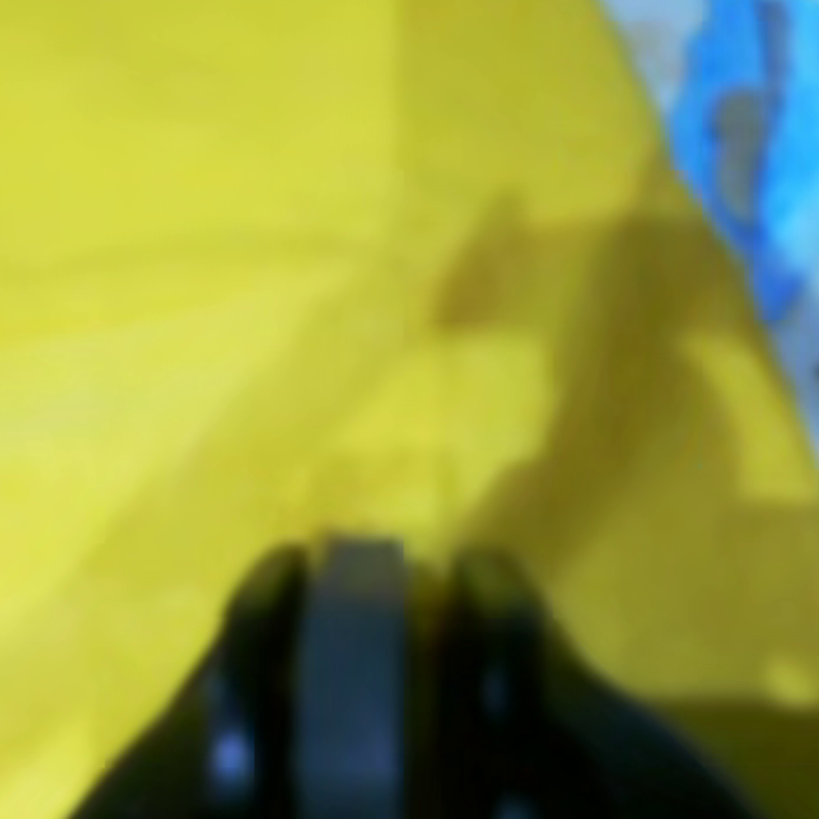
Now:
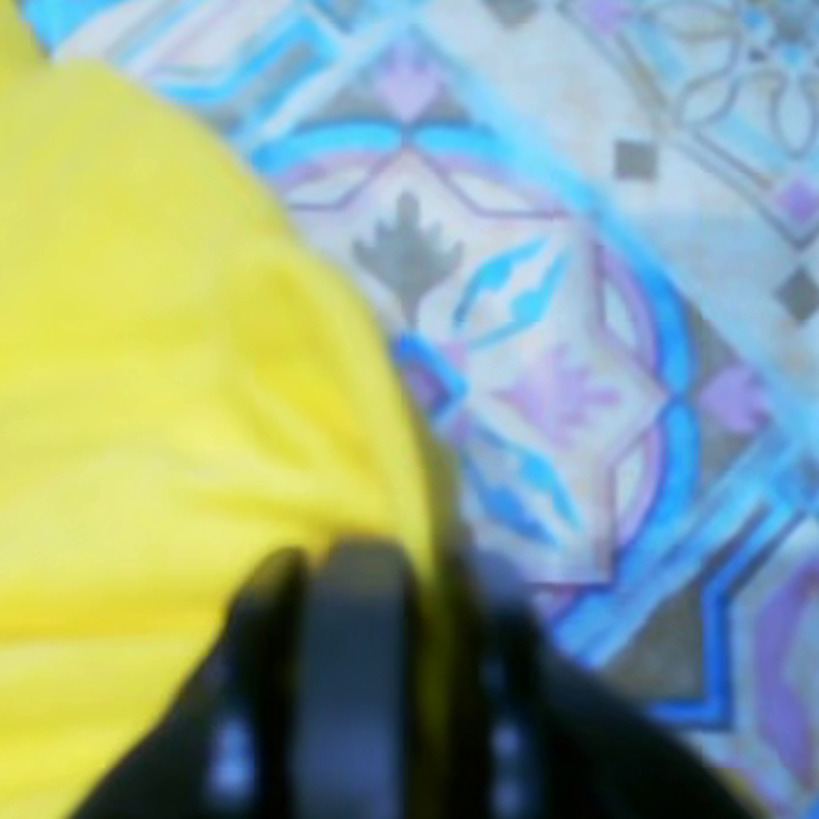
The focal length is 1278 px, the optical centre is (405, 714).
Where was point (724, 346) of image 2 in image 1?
out of view
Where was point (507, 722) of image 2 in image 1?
on the gripper
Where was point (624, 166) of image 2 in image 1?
out of view
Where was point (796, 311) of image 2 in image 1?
out of view
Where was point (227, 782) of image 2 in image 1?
on the gripper
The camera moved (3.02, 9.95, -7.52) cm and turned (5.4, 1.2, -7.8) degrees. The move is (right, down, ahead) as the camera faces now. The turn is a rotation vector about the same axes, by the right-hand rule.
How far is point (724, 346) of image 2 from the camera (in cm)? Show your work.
Same point in image 1: out of view, so can't triangulate
Depth ≈ 20.0 cm
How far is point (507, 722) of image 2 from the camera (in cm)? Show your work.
Same point in image 1: it moves with the camera, so can't triangulate
Depth ≈ 9.4 cm
